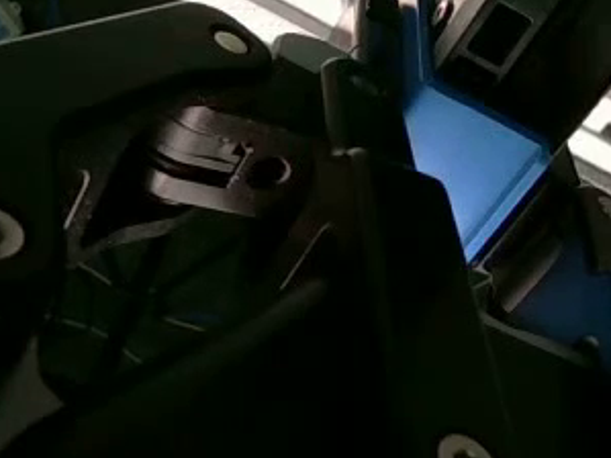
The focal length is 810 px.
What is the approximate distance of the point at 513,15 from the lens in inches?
4.48

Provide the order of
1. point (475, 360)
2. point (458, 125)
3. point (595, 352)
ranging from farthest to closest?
point (458, 125)
point (595, 352)
point (475, 360)

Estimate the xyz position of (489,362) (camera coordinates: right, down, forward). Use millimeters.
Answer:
(17, 13, 77)

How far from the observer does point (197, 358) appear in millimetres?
75

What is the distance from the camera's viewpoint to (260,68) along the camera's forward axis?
0.358ft

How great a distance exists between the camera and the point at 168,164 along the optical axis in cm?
10.6

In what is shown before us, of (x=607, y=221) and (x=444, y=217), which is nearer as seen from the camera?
(x=444, y=217)

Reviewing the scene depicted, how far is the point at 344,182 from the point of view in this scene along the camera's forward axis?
0.094m

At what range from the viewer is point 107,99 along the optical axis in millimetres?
90

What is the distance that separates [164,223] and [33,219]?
35 millimetres

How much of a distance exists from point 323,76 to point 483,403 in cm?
6.0

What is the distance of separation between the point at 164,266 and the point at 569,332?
141.9 centimetres

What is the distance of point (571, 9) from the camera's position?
0.111 metres

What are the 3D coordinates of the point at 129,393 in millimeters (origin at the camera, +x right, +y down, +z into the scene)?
(-14, 13, 70)

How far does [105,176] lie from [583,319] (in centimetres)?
6.3

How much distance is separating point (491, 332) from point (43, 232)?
48 mm

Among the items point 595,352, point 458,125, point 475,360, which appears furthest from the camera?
point 458,125

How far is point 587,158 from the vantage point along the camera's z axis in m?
0.367

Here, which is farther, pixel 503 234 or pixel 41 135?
pixel 503 234

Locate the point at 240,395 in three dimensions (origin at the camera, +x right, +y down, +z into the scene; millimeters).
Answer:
(-6, 14, 74)

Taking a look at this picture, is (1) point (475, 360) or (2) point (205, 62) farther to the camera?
(2) point (205, 62)

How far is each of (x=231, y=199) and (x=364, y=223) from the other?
29 millimetres

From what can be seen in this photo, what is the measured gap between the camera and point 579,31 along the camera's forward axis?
112mm
